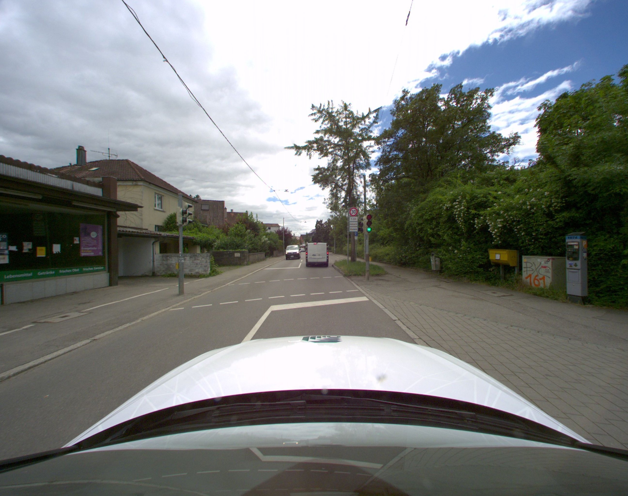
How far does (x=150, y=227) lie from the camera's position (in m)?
20.9

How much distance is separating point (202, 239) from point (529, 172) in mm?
19313

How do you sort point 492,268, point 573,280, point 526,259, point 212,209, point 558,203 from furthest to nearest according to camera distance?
point 212,209 > point 492,268 > point 526,259 > point 558,203 > point 573,280

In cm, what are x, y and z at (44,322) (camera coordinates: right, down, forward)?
(-584, 160, 502)

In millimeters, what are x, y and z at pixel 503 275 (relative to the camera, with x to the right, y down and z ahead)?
(7036, 1070, 8952)

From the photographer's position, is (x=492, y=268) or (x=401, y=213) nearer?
(x=492, y=268)

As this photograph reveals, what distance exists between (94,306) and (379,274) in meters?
11.6

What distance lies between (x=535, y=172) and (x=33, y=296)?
1729 centimetres

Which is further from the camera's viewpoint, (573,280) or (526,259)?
(526,259)

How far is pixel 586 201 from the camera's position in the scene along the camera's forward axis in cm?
659

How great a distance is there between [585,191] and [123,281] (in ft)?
58.5

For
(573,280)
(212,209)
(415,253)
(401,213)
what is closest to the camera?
(573,280)

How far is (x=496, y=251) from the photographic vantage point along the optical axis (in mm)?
8787

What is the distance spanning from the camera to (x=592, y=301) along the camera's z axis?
6.00 metres

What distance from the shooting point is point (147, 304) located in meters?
6.77

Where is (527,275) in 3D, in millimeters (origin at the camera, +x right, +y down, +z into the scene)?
(6929, 950, 7782)

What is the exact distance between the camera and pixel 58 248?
7.86 meters

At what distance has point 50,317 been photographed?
17.8 feet

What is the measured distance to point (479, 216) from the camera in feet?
30.7

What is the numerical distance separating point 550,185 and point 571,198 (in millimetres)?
972

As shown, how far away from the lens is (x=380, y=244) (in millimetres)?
25601

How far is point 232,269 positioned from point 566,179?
17858 millimetres
